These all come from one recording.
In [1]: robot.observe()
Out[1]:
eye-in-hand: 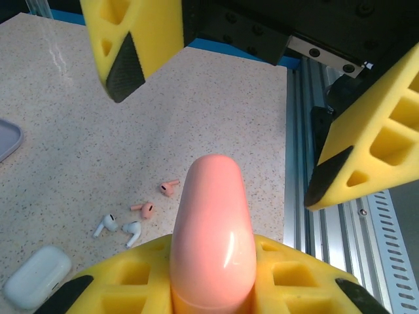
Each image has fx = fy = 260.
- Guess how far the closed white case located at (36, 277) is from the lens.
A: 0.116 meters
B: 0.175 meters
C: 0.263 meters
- C
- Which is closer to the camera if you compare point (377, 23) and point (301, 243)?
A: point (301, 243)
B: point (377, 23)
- B
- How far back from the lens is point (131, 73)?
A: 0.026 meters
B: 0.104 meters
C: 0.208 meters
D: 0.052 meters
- B
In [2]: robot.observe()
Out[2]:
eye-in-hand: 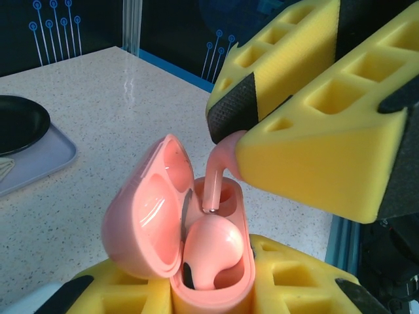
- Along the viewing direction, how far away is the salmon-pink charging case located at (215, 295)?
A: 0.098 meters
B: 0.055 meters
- B
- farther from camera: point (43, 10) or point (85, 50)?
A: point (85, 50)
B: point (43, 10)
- A
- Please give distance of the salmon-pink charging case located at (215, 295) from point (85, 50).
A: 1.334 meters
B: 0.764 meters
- B
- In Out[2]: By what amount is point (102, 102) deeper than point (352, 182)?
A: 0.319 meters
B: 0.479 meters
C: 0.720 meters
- B
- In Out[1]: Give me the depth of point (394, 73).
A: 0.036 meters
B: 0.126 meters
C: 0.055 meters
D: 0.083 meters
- D
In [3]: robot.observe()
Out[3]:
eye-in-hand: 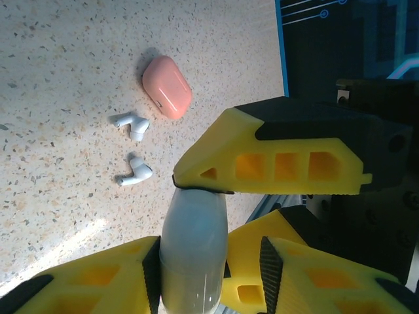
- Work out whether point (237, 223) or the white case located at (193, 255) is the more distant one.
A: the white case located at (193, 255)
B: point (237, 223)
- B
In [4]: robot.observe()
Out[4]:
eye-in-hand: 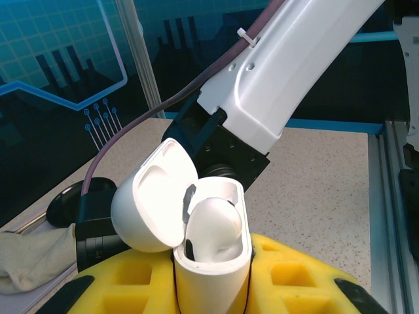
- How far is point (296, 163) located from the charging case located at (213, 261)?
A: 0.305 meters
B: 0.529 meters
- B
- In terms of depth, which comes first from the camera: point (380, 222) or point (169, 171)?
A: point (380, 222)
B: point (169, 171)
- B
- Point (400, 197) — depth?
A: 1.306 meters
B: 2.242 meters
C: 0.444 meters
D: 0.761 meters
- C
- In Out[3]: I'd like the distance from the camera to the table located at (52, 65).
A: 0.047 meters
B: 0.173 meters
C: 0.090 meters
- B
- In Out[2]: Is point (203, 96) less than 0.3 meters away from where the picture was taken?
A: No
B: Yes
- A
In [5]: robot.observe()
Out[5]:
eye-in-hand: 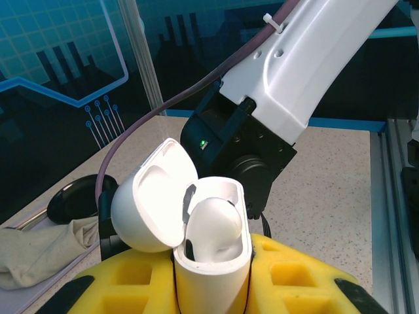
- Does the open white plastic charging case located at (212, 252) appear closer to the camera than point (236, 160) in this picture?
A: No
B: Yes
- B
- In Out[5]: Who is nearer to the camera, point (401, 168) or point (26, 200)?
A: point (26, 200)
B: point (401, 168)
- B
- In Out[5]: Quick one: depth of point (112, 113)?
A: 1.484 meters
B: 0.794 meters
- B
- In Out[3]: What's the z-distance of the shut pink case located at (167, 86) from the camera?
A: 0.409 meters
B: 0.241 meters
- B
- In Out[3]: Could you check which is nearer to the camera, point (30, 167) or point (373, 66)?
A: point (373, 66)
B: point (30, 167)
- B
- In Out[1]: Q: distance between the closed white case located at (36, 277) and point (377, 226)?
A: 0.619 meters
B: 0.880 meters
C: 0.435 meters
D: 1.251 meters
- C
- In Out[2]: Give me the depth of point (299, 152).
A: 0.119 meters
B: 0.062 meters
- B
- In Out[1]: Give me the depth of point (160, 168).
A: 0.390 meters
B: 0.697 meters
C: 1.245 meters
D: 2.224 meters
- A
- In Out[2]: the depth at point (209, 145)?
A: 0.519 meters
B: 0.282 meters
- A
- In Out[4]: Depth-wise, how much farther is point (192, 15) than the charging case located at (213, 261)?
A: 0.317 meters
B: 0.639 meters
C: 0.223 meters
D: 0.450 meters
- B
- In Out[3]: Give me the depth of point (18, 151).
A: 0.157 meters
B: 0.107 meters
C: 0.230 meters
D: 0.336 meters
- A
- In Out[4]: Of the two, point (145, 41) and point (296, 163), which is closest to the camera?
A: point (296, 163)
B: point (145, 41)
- A
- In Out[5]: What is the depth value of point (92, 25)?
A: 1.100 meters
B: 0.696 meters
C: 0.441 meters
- B
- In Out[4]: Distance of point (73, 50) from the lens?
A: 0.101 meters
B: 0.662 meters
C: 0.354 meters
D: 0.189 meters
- B
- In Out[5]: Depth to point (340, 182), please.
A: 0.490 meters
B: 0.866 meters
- A
